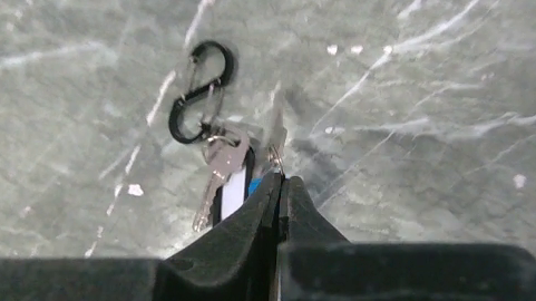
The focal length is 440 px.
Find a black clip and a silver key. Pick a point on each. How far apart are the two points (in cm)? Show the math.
Black clip: at (186, 99), depth ≈ 20.8 cm
Silver key: at (226, 151), depth ≈ 20.8 cm
Gap across the image ≈ 3.1 cm
Depth gap = 20.8 − 20.8 = 0.0 cm
Total distance = √(gap across the image² + depth gap²) = √(3.1² + 0.0²) = 3.1 cm
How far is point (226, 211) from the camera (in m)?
0.200
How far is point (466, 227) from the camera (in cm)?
17.6
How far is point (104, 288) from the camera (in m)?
0.032
